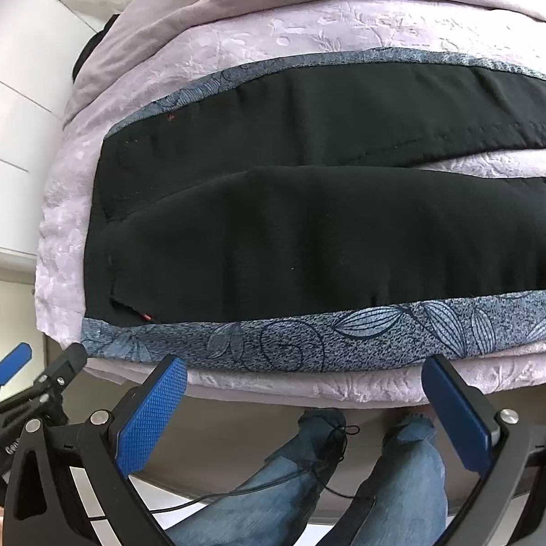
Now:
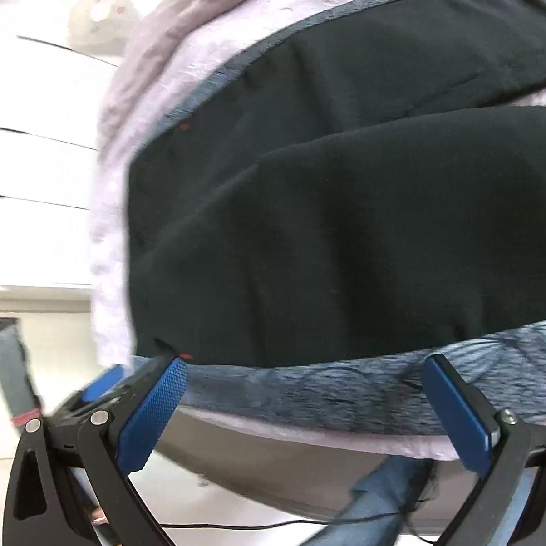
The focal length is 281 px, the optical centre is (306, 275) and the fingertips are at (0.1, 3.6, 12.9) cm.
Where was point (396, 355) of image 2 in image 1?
[332, 312]
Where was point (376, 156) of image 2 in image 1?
[338, 186]
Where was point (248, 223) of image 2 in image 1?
[234, 214]
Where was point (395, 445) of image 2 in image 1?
[325, 386]
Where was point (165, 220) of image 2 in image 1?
[140, 197]
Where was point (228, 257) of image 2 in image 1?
[212, 237]
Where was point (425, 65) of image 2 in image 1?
[382, 125]
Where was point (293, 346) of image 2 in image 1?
[258, 305]
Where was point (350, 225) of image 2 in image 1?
[314, 228]
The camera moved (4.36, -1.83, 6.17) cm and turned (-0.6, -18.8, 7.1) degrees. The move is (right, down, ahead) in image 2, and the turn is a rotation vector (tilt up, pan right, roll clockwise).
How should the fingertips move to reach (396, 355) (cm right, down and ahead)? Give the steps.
In image 1: (332, 312)
Lens distortion: too large to triangulate
Estimated depth ≈ 12.2 cm
Right of the camera ≈ 4.2 cm
Down from the camera ≈ 3.7 cm
Offset = (right, down, depth) − fingertips = (4.2, 3.7, 12.2) − (0.1, 3.6, 12.9) = (4.1, 0.1, -0.7) cm
Between the fingers? maybe
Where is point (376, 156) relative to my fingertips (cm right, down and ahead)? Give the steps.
In image 1: (338, 186)
Lens distortion: too large to triangulate
Estimated depth ≈ 11.8 cm
Right of the camera ≈ 3.3 cm
Down from the camera ≈ -5.5 cm
Offset = (right, down, depth) − fingertips = (3.3, -5.5, 11.8) − (0.1, 3.6, 12.9) = (3.2, -9.1, -1.1) cm
Between the fingers? no
